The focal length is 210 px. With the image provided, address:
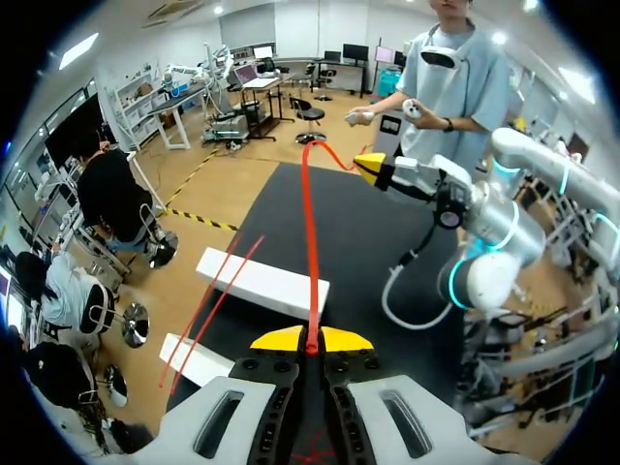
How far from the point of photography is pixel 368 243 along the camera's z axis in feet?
1.831

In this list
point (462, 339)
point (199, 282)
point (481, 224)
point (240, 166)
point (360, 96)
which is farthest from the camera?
point (360, 96)

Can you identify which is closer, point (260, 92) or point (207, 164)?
point (207, 164)

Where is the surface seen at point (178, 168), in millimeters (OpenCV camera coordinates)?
(-1730, -910, 2079)

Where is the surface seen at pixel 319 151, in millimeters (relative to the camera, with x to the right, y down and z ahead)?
(49, -989, 2161)

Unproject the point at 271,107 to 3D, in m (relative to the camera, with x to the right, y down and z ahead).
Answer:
(-0.623, -1.918, 2.477)

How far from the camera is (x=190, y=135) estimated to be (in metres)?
2.610

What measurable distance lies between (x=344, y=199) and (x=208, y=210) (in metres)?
1.461

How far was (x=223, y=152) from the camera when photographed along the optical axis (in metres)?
2.200

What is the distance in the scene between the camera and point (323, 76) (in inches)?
106.37

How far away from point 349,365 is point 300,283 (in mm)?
310

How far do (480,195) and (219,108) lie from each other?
2.848 m

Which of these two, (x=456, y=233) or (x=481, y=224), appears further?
(x=456, y=233)

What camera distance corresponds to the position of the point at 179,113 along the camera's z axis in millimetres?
3346

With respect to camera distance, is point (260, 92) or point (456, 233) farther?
point (260, 92)

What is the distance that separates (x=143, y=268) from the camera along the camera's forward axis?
4.333 feet

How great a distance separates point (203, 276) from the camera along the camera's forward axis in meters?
0.392

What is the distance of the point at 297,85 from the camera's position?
3673 millimetres

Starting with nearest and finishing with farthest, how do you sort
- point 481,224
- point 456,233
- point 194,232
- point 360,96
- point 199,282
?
point 481,224
point 456,233
point 199,282
point 194,232
point 360,96

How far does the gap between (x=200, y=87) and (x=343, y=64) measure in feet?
8.505

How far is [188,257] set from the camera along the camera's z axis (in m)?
1.402

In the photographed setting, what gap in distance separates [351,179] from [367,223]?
200 millimetres

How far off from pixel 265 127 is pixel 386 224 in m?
2.529
